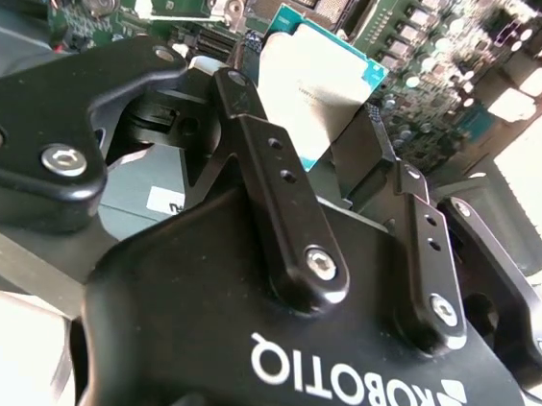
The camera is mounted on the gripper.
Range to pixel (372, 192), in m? Roughly 0.139 m
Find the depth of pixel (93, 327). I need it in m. Roughly 0.060 m
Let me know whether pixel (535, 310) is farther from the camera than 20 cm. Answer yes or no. No
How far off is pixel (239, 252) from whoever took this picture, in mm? Roughly 76 mm
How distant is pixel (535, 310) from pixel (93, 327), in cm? Roughly 11.1 cm
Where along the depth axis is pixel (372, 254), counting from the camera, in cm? Roughly 9.4 cm
